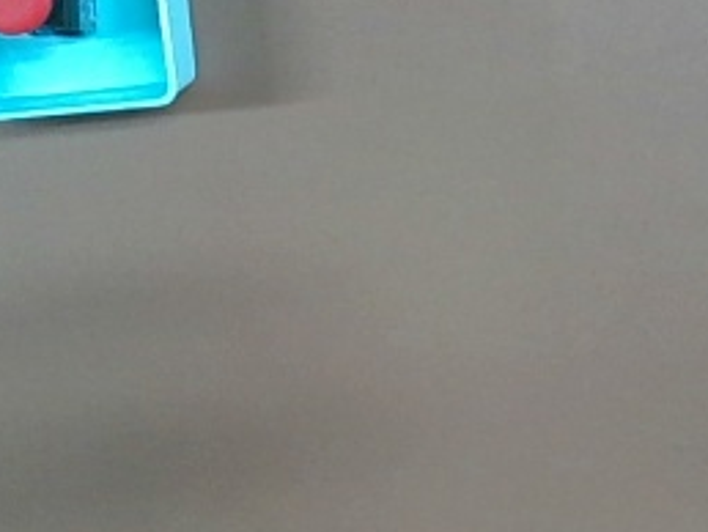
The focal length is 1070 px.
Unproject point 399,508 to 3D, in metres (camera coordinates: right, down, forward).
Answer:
(0.026, 0.135, 0.600)

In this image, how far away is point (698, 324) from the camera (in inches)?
22.24

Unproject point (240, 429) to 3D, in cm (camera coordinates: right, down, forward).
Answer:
(-6.2, 9.0, 59.8)

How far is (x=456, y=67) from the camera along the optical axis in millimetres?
549

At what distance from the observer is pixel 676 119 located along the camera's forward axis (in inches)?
21.44

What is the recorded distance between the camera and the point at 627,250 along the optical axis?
56.0 cm

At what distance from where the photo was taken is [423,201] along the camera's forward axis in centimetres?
56.5

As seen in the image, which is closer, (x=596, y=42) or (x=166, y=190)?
(x=596, y=42)

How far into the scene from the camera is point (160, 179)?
1.884 ft

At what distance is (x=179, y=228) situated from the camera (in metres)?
0.58

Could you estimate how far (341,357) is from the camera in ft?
1.92

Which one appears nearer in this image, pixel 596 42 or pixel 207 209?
pixel 596 42

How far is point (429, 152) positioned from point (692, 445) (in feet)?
0.71

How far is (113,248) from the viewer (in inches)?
23.00

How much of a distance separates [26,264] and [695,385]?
0.37 m

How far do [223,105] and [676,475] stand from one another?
1.045 ft

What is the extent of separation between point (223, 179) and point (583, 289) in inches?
7.91

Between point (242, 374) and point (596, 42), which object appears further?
point (242, 374)

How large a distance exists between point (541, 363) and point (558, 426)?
3.7 centimetres

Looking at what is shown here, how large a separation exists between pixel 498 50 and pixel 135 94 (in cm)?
18.5

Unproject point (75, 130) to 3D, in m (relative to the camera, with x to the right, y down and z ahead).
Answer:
(-0.147, -0.073, 0.573)
